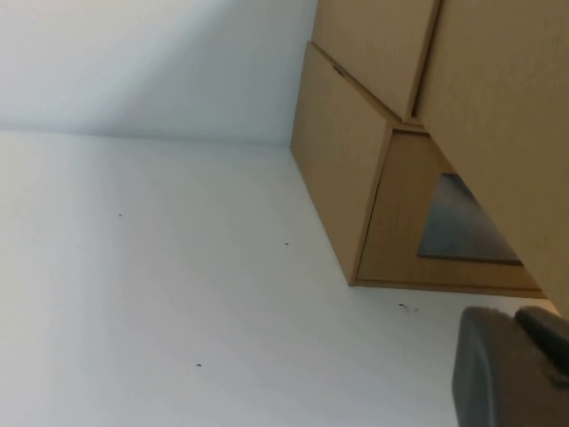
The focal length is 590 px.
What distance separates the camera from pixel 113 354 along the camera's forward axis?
34.6 centimetres

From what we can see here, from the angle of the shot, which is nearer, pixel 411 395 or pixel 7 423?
pixel 7 423

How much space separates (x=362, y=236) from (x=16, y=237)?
26.1 centimetres

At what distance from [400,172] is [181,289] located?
0.588 feet

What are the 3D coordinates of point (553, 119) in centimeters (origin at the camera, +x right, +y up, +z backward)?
(12.2, 4.3, -27.2)

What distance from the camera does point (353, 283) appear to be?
46.4 centimetres

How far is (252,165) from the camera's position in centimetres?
64.9

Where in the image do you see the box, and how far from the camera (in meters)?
[345, 172], 0.494 meters

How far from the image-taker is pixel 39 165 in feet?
1.828

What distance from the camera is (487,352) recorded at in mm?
95

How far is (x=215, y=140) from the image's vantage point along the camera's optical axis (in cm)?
67.4

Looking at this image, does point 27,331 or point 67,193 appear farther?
point 67,193

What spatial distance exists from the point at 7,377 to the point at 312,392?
0.553 ft

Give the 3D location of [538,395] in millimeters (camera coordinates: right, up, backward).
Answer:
(35, -25, -82)

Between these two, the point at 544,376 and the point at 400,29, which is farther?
the point at 400,29

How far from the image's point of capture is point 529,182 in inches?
11.26

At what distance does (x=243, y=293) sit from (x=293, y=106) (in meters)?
0.309

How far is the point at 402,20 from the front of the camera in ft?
1.379
